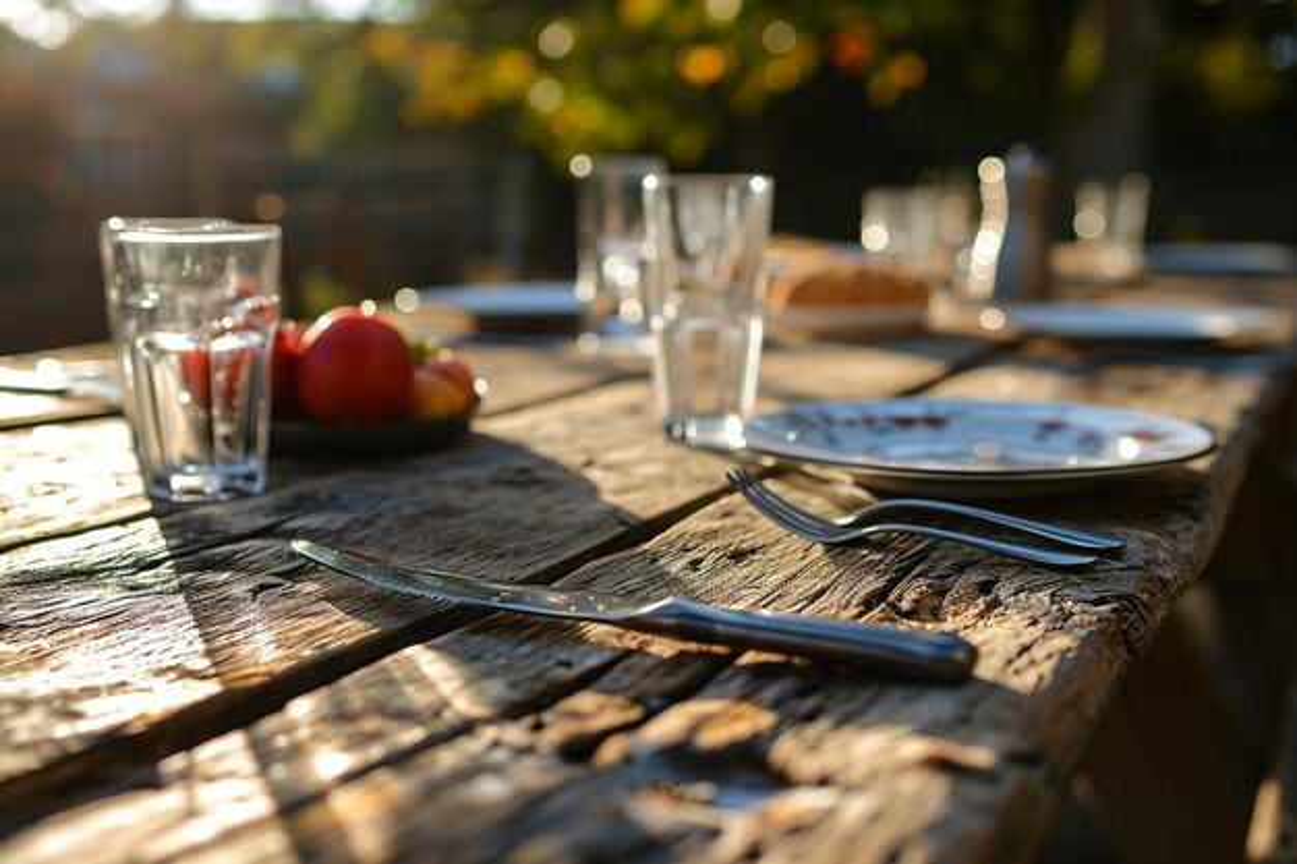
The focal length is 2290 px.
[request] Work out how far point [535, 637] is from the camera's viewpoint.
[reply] 0.759 m.
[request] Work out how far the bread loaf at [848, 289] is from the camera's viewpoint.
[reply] 1.625 m.
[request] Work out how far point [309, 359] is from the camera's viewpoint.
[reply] 1.075 m.
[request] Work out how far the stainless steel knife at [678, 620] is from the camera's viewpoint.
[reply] 0.745 m.
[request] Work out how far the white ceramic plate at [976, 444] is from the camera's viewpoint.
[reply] 1.056 m.
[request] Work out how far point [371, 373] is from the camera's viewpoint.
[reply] 1.068 m.
